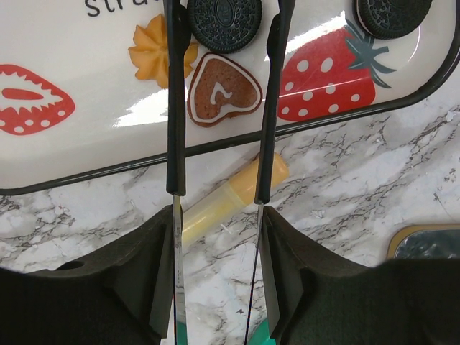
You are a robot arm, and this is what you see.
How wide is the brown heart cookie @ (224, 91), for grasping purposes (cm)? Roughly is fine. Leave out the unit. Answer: 5
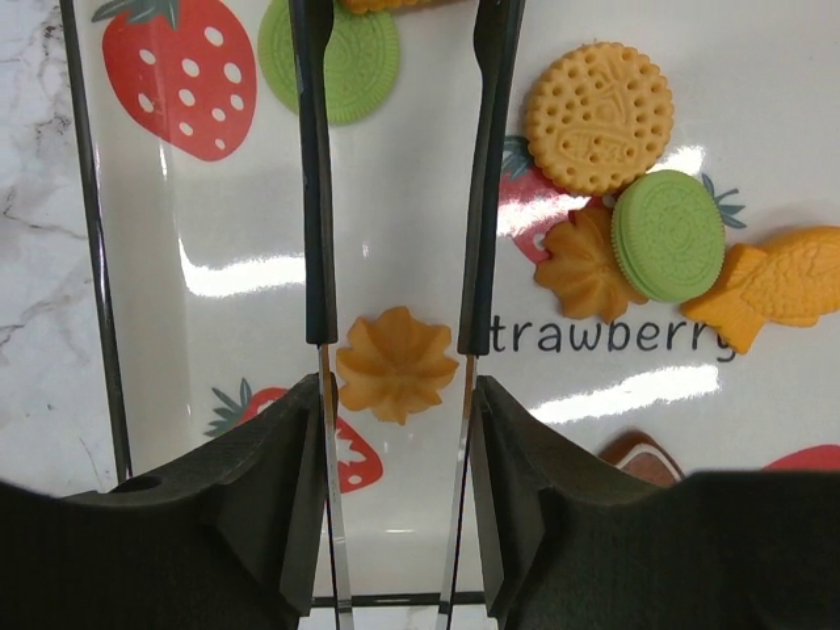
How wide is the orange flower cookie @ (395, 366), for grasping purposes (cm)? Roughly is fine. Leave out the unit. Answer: 4
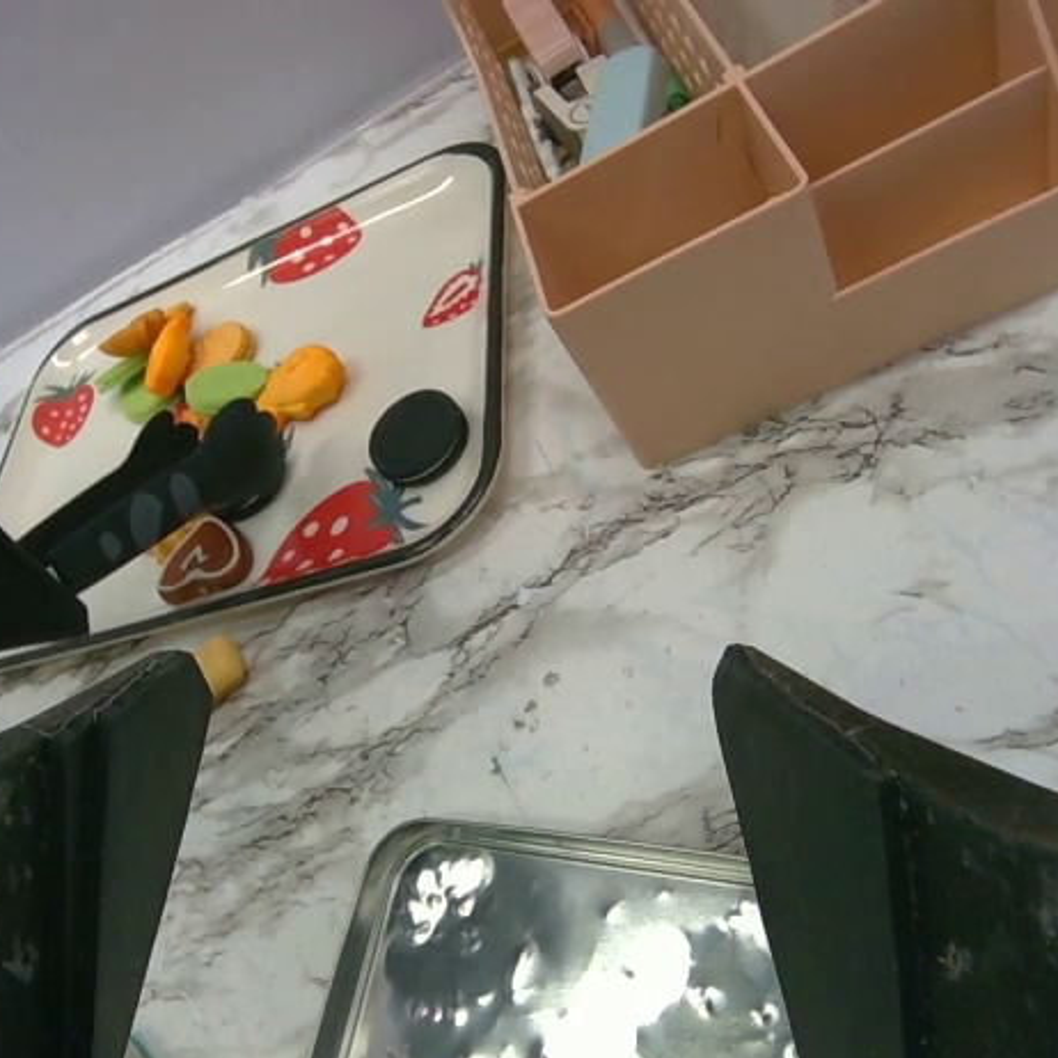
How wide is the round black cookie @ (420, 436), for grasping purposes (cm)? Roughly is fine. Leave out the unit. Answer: 4
